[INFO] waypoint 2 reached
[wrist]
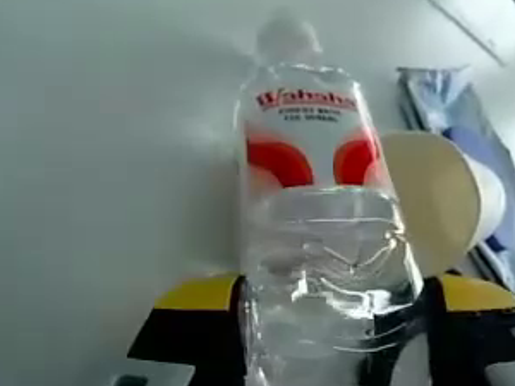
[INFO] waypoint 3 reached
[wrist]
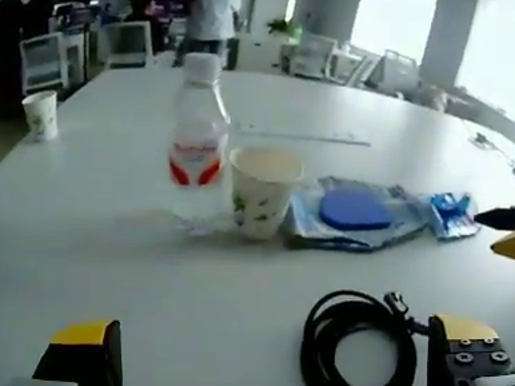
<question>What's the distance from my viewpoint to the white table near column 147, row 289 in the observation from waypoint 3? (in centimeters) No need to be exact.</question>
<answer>23</answer>
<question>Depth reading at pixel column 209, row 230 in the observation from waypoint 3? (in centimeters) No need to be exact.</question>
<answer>30</answer>
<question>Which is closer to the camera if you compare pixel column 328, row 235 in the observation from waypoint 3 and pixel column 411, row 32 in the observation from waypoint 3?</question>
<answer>pixel column 328, row 235 in the observation from waypoint 3</answer>
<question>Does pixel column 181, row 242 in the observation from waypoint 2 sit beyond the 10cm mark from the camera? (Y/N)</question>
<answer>Y.</answer>
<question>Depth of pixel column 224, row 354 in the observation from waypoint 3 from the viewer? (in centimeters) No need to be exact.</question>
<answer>19</answer>
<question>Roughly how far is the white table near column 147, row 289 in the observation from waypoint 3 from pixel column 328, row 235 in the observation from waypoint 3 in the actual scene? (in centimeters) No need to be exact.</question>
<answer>20</answer>
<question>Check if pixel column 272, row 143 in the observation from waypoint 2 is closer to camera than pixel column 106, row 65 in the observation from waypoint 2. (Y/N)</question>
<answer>Y.</answer>
